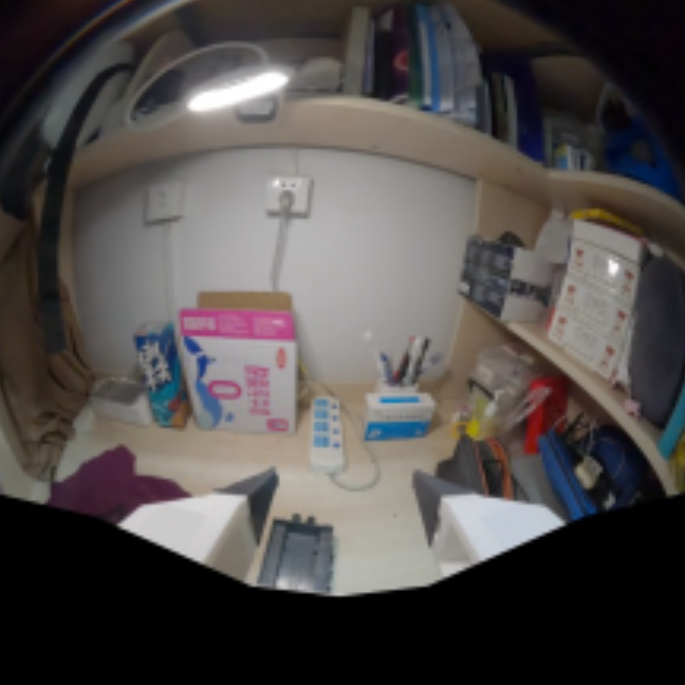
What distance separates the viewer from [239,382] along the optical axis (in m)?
0.499

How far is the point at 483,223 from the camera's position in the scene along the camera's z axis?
0.542 metres

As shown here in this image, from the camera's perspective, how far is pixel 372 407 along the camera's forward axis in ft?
1.759

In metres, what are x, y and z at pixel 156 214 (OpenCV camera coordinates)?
(-0.412, -0.290, 0.462)

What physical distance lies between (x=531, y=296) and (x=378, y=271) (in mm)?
353

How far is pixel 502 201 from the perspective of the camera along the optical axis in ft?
1.706

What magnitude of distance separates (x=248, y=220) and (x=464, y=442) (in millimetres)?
629

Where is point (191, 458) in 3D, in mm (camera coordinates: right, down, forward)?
(-302, 231, 461)

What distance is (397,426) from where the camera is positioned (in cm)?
56.2

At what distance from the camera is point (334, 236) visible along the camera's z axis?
597 millimetres

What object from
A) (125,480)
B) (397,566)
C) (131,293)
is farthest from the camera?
(131,293)

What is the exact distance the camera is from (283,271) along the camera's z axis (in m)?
0.616

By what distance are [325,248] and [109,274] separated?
592 mm

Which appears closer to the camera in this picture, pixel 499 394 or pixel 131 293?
pixel 499 394

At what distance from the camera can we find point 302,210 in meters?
0.526

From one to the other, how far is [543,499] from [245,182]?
83.9 cm

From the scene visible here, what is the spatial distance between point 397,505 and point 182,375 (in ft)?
1.677

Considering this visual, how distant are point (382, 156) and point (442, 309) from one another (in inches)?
16.53

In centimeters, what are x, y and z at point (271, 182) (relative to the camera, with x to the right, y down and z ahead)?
(-14.6, -33.1, 48.9)

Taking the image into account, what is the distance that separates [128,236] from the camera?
0.499 m

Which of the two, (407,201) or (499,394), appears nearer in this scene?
(499,394)

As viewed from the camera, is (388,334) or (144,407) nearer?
(144,407)

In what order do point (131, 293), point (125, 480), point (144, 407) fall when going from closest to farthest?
1. point (125, 480)
2. point (144, 407)
3. point (131, 293)
